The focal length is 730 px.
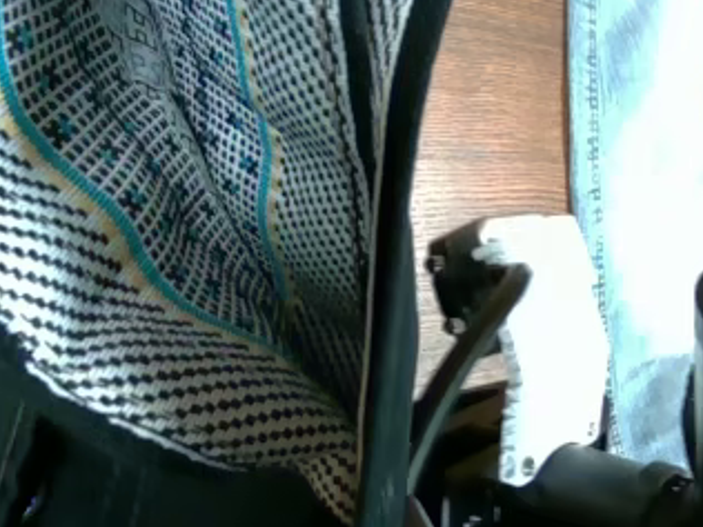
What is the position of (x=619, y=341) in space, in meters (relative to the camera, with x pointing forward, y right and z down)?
(0.406, 0.153, 0.044)

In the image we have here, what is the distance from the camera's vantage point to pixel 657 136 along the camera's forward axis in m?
0.413

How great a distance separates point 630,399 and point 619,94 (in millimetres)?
173

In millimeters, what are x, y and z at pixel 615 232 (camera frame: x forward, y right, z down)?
(399, 147, -17)

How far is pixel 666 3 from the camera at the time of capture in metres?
0.409

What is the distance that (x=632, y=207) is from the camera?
406mm

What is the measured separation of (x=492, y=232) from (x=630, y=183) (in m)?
0.228

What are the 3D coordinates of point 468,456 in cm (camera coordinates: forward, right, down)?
(20.0, 3.3, 5.4)

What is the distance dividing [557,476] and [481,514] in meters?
0.024

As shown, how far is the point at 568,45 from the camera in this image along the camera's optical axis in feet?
1.222

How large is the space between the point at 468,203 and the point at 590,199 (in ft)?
0.280

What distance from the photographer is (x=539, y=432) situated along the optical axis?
211 millimetres

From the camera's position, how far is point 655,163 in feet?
1.357

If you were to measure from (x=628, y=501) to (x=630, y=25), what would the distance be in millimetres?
299

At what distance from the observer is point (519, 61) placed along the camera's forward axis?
1.167 feet

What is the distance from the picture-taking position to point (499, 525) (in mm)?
202

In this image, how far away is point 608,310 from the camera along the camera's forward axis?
399 mm
